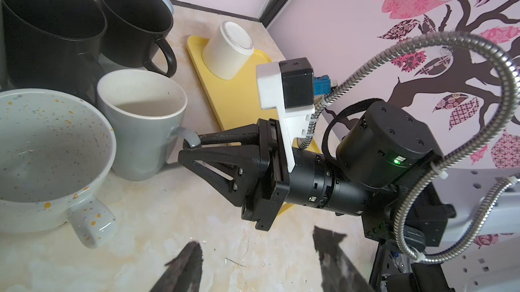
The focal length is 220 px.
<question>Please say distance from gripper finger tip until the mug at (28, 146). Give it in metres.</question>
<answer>Right now, the mug at (28, 146) is 0.263 m from the gripper tips.</answer>
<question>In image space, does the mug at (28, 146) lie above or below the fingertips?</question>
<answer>In the image, the mug at (28, 146) is above the fingertips.</answer>
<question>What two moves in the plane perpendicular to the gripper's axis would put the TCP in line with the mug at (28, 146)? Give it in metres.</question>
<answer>In the end effector's frame, pointing the fingers straight at the mug at (28, 146) calls for a shift of 0.226 m left and 0.027 m down.</answer>
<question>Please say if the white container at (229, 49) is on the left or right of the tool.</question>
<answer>To line up with the white container at (229, 49), the gripper must shift left.</answer>
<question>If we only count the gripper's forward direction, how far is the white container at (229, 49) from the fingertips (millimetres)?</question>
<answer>Along where the gripper points, the separation between its tips and the white container at (229, 49) is 386 mm.</answer>
